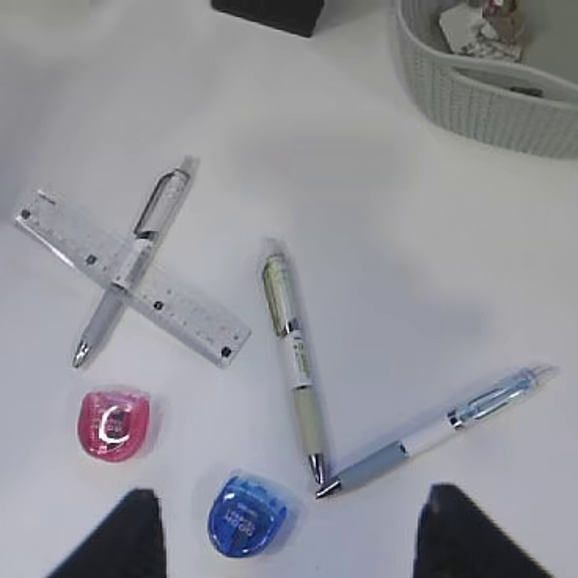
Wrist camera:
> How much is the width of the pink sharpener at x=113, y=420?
roughly 0.039 m
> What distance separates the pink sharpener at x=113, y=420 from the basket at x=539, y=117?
roughly 0.284 m
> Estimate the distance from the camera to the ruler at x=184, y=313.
roughly 0.465 m
